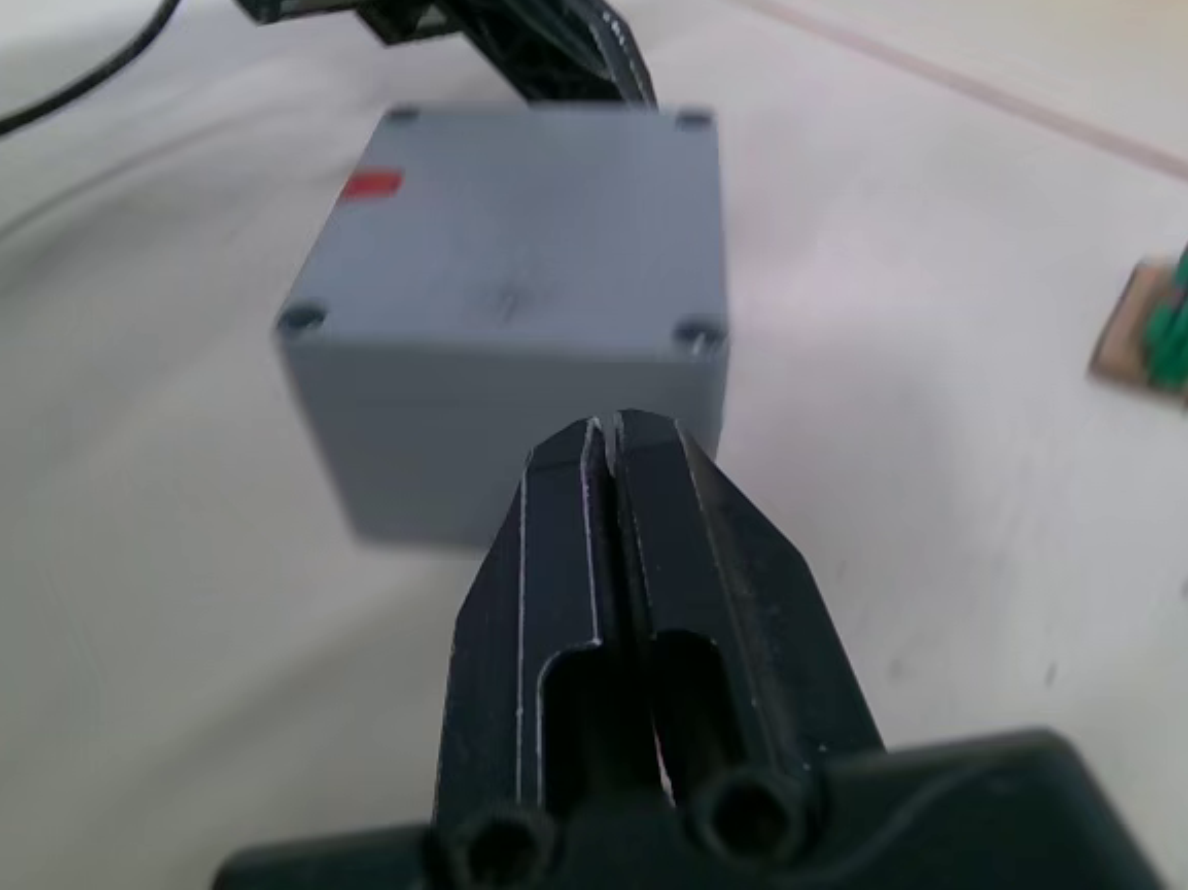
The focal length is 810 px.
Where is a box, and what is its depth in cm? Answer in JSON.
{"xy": [509, 281], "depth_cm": 11.2}
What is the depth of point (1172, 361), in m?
0.188
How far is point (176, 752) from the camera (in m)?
0.123
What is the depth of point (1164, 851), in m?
0.123
